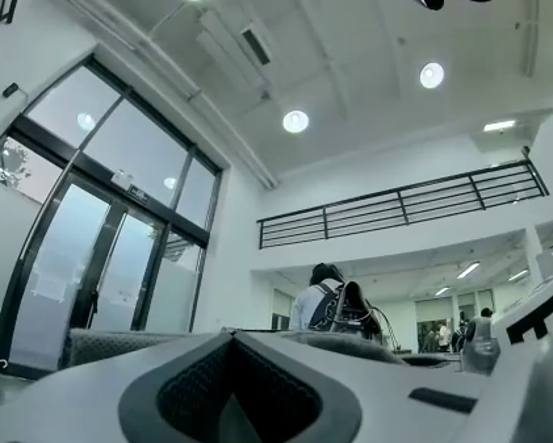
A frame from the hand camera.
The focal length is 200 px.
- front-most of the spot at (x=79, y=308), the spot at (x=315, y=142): spot at (x=79, y=308)
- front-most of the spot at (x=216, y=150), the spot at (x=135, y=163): spot at (x=135, y=163)
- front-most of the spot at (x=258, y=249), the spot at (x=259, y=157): spot at (x=258, y=249)
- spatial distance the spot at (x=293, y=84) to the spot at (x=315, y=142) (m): 1.74
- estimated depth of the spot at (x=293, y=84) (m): 4.24
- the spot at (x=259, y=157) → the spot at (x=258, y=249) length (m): 2.77
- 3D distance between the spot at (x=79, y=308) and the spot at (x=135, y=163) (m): 2.28
